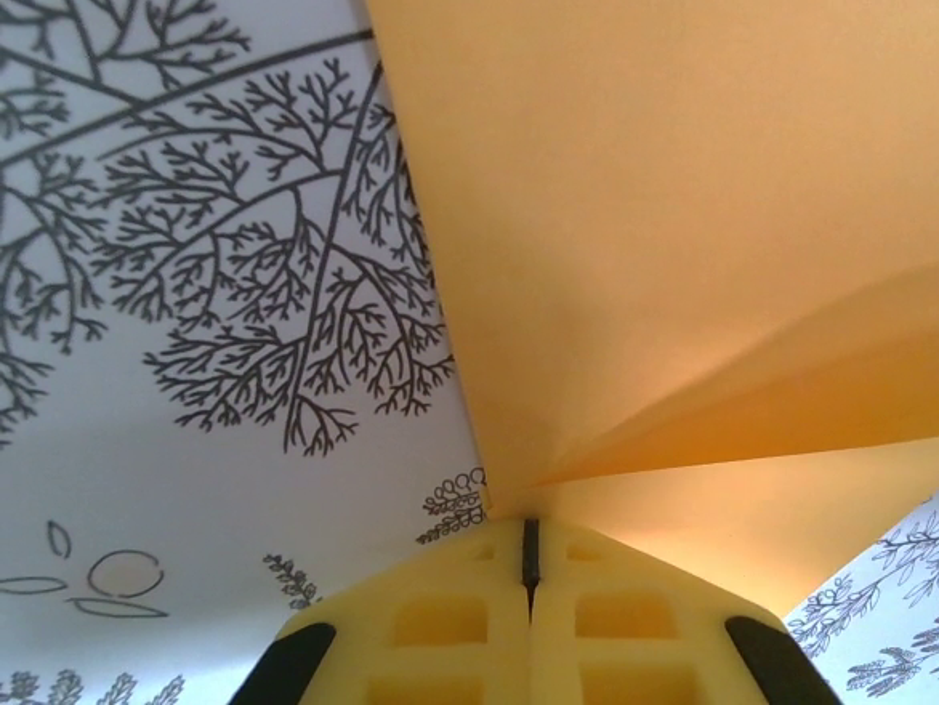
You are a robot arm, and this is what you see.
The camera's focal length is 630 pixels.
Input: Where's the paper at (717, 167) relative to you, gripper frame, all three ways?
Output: right 23 mm, then up 55 mm, then forward 10 mm
